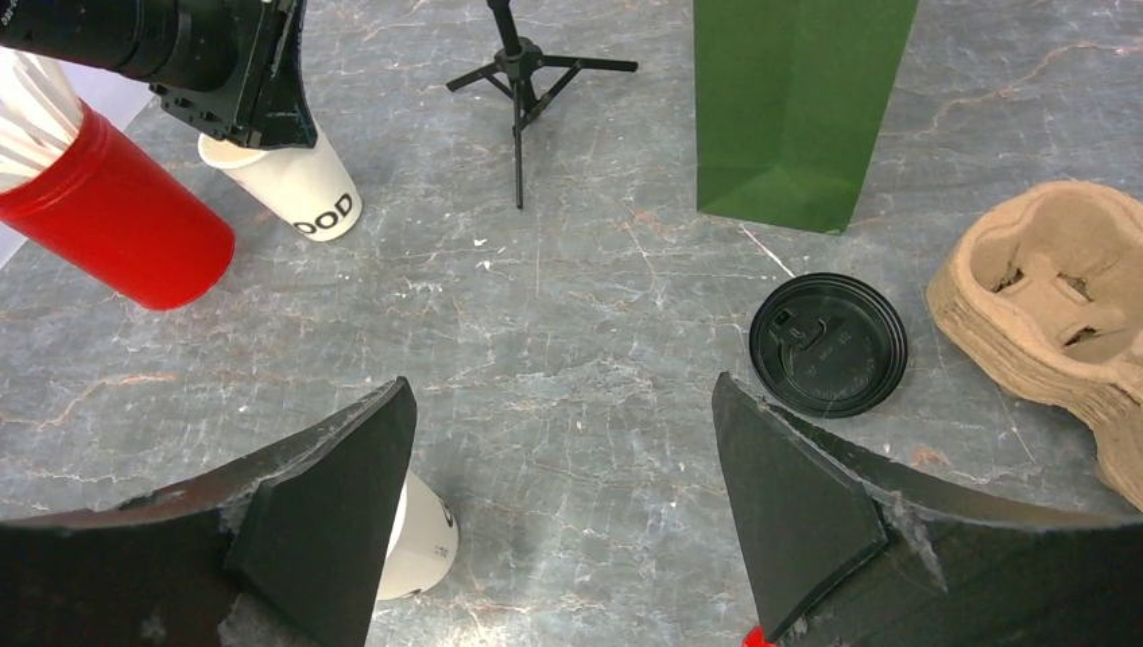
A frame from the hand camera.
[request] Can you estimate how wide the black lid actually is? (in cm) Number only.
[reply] 9.3
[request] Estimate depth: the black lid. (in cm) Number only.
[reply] 37.3
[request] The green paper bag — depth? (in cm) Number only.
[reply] 32.3
